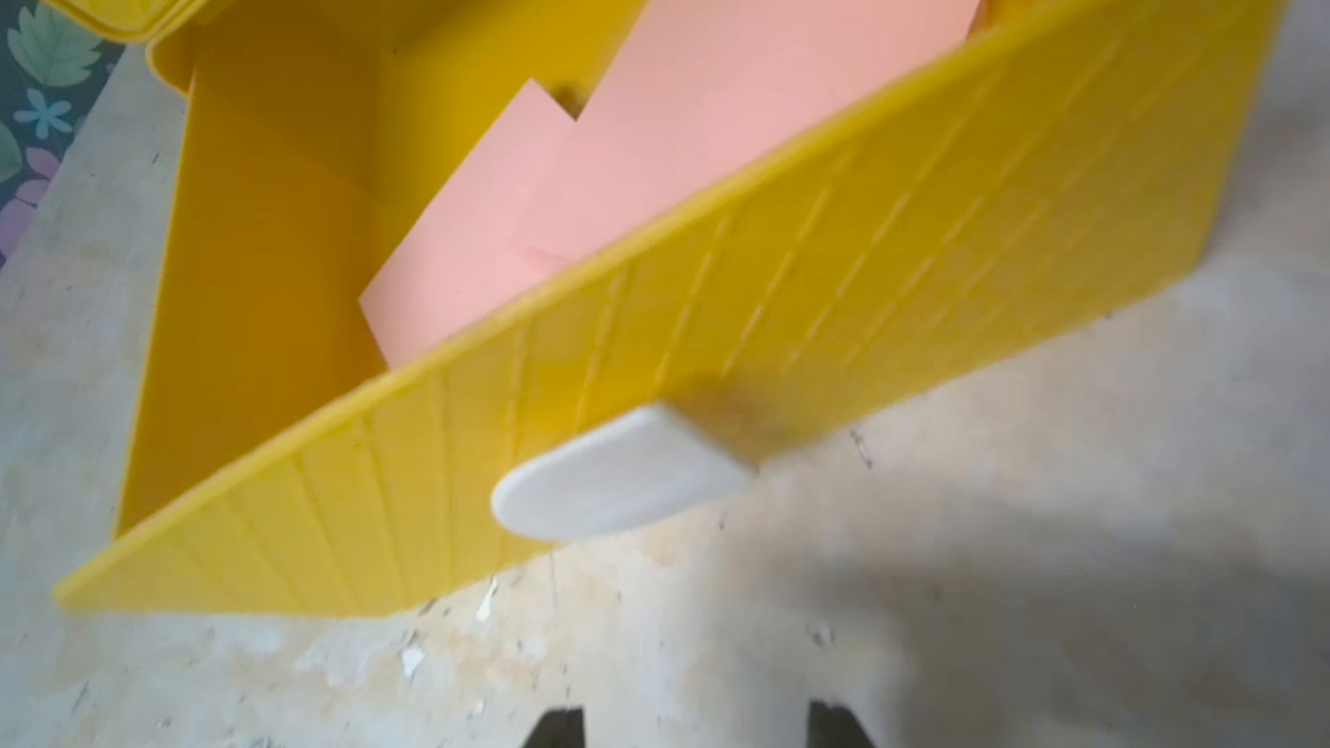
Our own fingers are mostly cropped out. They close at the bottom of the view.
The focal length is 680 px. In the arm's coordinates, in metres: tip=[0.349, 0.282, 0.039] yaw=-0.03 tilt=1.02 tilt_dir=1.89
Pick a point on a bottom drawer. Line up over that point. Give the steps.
Bottom drawer: pixel (261, 206)
Going straight down, the gripper lands at: (759, 743)
Offset right in the image: about -0.112 m
Offset up in the image: about 0.114 m
Image right, in the arm's axes = (cos(yaw), sin(yaw)) = (cos(-0.03), sin(-0.03)) = (1.000, -0.030)
Image up, in the arm's axes = (-sin(yaw), cos(yaw)) = (0.030, 1.000)
Move = offset right * image right + offset up * image up = -0.112 * (1.000, -0.030) + 0.114 * (0.030, 1.000) = (-0.109, 0.117) m
Goal = tip + move = (0.349, 0.282) + (-0.109, 0.117) = (0.240, 0.399) m
Distance to move = sqrt((-0.109)^2 + 0.117^2) = 0.160 m
Lined up before moving (within 0.02 m)? 0.160 >= 0.02, so no
